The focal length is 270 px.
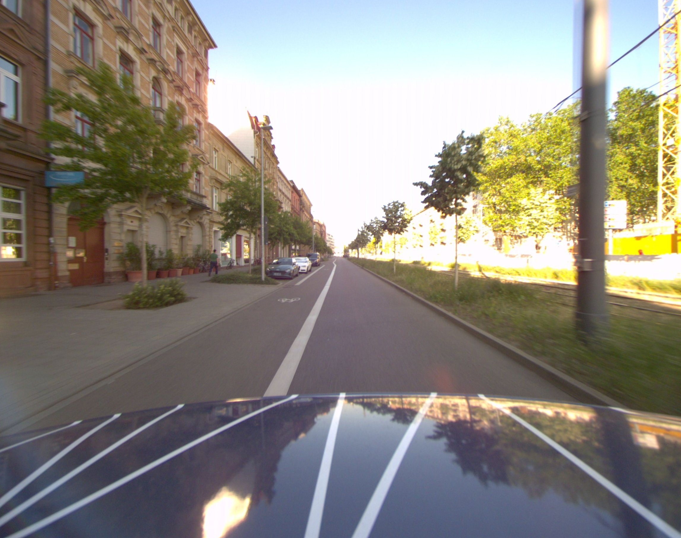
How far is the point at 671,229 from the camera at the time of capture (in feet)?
91.4

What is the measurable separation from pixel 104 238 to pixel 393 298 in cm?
1371

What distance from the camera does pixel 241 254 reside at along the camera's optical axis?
2997 centimetres

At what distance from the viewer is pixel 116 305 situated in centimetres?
892

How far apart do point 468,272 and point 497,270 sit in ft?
11.1

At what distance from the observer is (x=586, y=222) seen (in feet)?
11.9

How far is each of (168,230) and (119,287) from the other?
5873mm

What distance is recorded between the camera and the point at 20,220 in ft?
31.5

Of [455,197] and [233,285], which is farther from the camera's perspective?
[233,285]

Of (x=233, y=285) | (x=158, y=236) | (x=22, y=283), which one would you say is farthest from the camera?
(x=158, y=236)

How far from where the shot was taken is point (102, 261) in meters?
12.9

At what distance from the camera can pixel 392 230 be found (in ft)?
59.2

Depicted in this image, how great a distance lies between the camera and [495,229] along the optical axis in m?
40.3

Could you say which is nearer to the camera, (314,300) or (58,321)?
(58,321)

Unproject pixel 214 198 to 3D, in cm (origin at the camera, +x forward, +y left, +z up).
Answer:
(2335, 1103, 617)

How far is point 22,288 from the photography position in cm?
957

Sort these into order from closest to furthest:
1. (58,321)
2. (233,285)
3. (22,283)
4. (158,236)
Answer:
(58,321)
(22,283)
(233,285)
(158,236)

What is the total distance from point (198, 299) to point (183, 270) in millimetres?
9307

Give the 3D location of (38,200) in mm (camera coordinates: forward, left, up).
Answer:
(9848, 11022, 2505)

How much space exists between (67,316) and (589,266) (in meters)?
11.1

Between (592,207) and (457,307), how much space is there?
17.1ft

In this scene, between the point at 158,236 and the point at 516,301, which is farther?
the point at 158,236

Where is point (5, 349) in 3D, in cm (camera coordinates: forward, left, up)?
(480, 582, -139)
